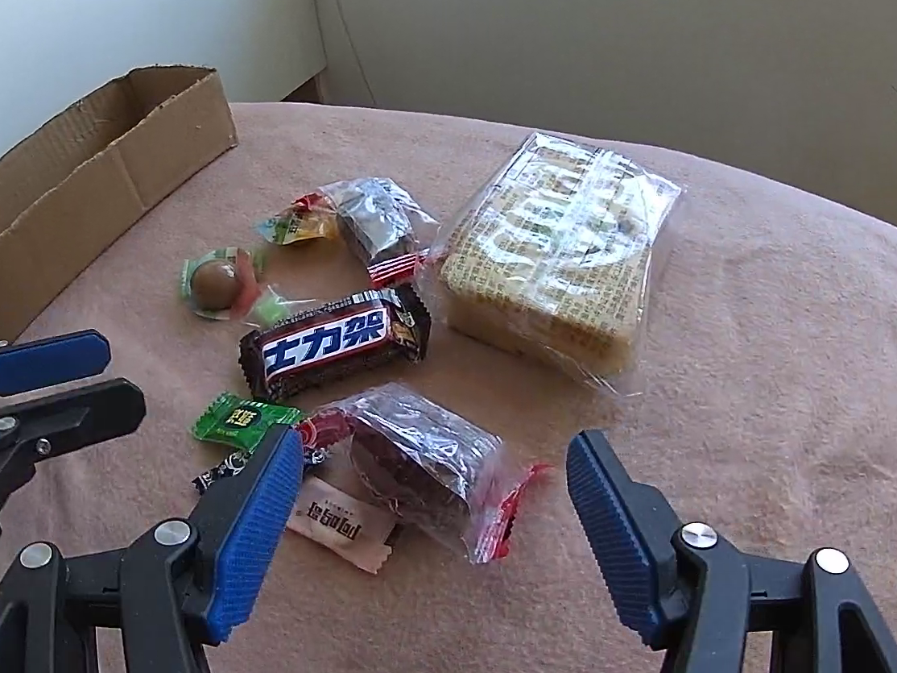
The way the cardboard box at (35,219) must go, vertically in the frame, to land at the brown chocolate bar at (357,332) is down.
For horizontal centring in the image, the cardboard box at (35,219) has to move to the right.
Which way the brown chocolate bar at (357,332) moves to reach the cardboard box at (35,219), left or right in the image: left.
